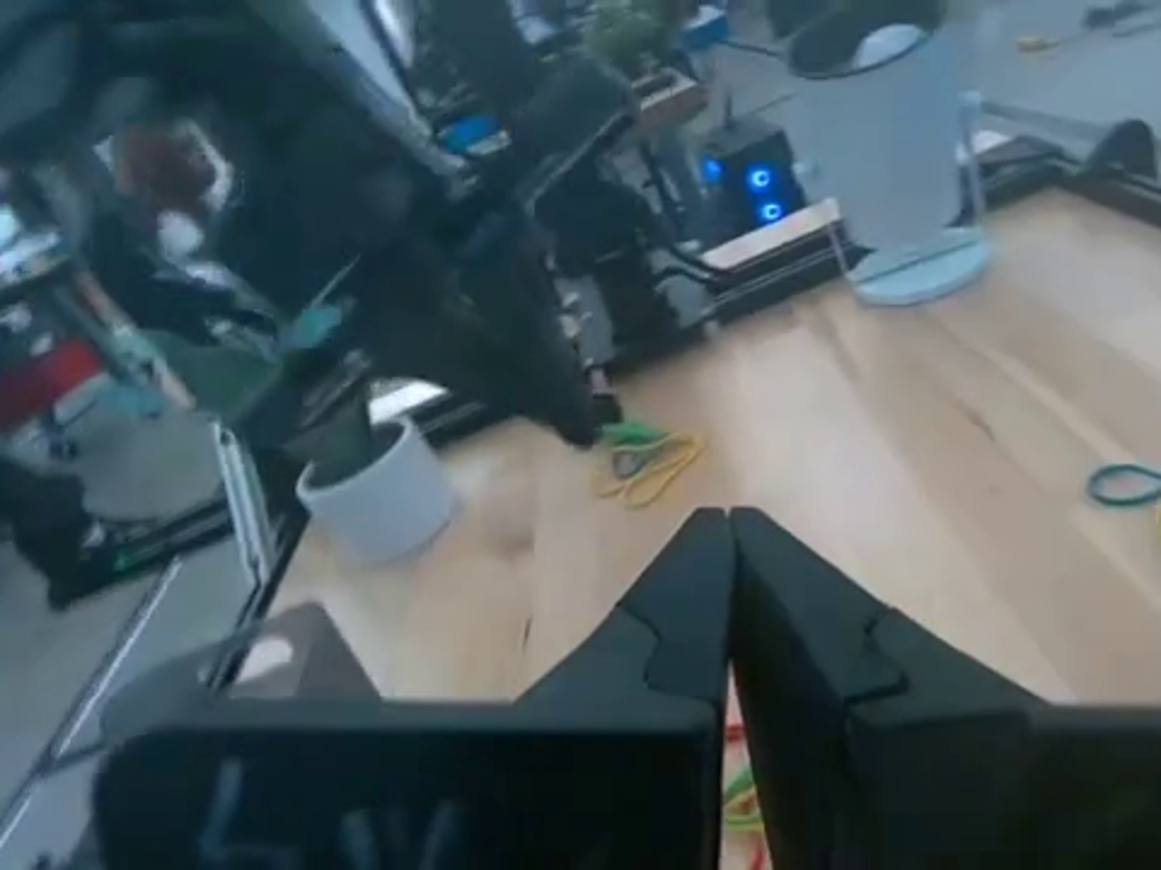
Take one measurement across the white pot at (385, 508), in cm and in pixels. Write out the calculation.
Actual span ≈ 9.3 cm
Edge pixels: (326, 528), (442, 467)
Apparent span = √((442 - 326)² + (528 - 467)²) = 131 px
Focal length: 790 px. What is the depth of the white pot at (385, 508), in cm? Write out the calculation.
Distance = focal length × actual span / apparent span = 790 × 9.3 / 131 = 56.1 cm
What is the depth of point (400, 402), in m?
0.752
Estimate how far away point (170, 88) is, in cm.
22.5
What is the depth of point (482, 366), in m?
0.278
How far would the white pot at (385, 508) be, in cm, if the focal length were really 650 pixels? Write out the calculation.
Distance = focal length × actual span / apparent span = 650 × 9.3 / 131 = 46.1 cm
